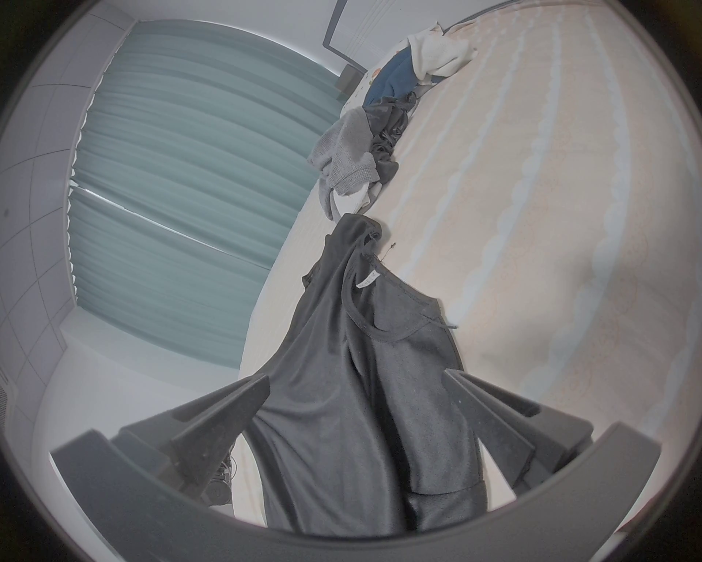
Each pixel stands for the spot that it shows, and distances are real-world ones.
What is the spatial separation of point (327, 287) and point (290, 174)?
1363mm

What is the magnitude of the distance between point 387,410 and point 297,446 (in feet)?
0.627

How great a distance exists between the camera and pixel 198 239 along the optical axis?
1.321 metres

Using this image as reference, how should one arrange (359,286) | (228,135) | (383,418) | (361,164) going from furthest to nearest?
(228,135) → (361,164) → (359,286) → (383,418)

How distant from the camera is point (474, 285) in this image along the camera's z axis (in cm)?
12.7

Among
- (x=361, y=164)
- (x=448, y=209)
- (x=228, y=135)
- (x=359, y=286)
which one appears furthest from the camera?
(x=228, y=135)

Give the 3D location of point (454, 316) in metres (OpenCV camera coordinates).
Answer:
(0.080, 0.027, 0.132)

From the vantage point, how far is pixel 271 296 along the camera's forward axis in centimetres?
86.3

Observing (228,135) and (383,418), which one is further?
(228,135)

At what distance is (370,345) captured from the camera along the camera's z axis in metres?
0.191

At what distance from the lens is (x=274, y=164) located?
4.060 feet

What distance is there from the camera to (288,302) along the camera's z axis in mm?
541

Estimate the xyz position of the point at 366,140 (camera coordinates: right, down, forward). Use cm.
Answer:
(3.1, -26.4, 30.6)

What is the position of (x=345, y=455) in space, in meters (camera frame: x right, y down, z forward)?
(-0.005, 0.179, 0.152)

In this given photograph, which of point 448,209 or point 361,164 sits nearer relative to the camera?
point 448,209

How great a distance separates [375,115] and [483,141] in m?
0.244

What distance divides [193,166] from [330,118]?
1.118 meters

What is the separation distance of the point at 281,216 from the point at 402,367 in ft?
5.116

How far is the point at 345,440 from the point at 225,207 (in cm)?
166.8

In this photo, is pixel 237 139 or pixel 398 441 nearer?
pixel 398 441

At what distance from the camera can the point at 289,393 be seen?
0.299 meters

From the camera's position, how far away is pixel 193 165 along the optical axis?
1.032m

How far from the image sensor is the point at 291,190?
137.8cm
